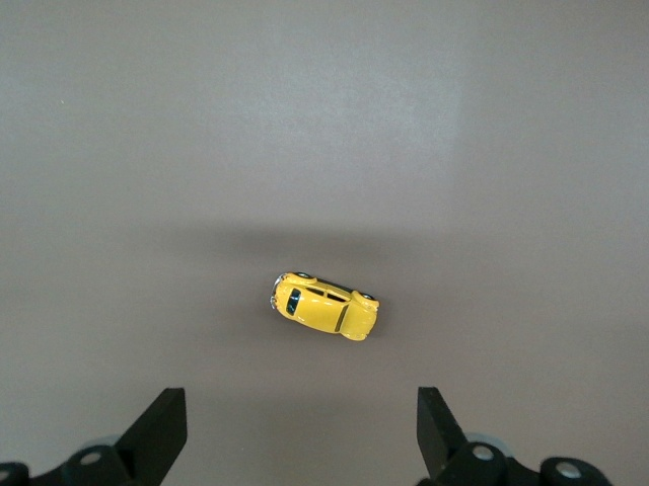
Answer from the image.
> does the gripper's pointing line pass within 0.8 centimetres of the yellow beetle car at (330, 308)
No
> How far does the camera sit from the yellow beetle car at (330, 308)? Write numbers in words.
Thirty-eight centimetres
